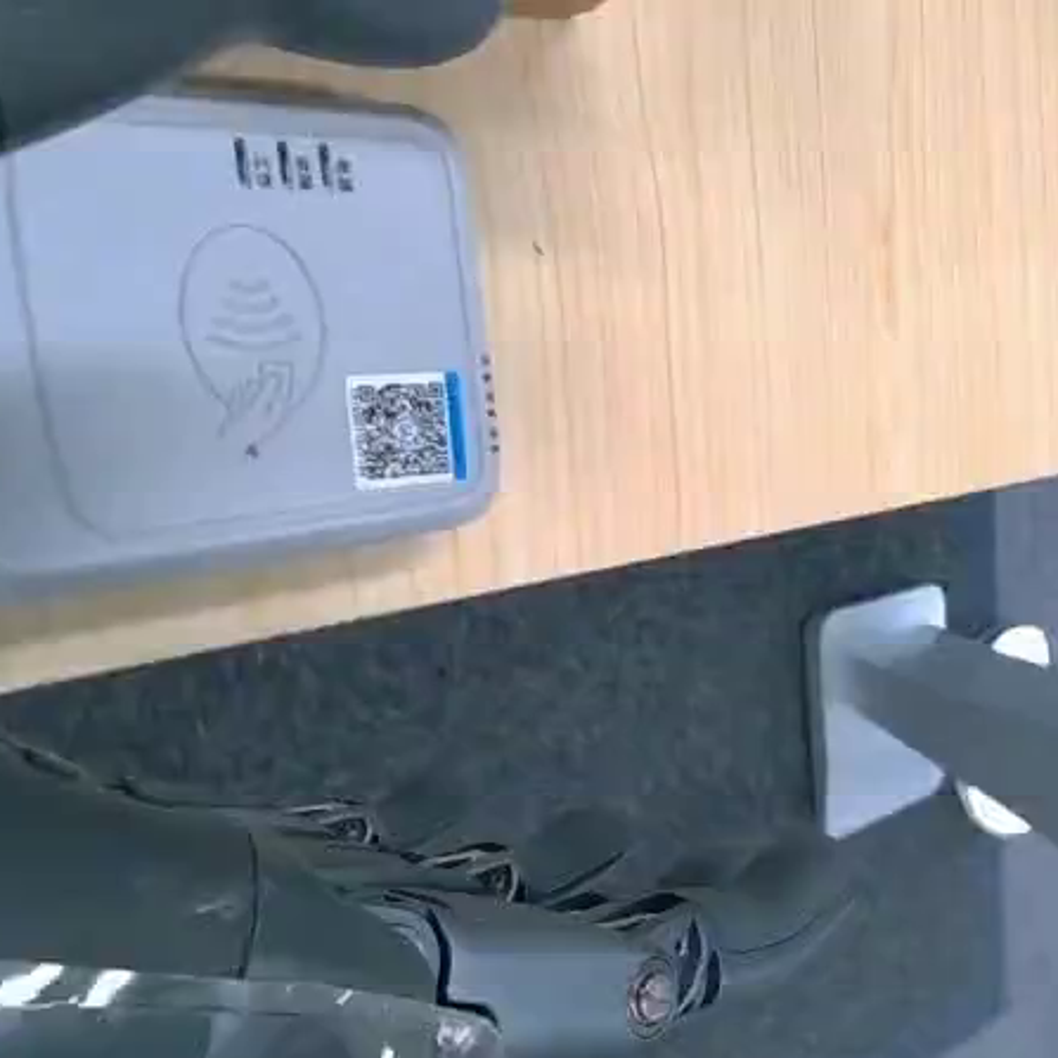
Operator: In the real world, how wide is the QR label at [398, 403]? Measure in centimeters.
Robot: Around 2.1 cm
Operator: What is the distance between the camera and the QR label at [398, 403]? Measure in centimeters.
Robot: Around 20.3 cm
